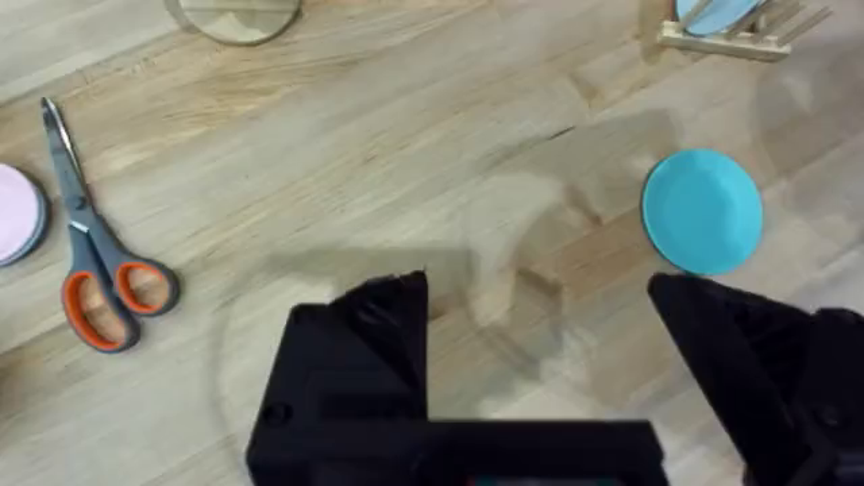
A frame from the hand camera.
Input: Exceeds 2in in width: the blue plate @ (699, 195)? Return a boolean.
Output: true
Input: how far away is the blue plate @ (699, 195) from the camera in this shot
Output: 0.446m
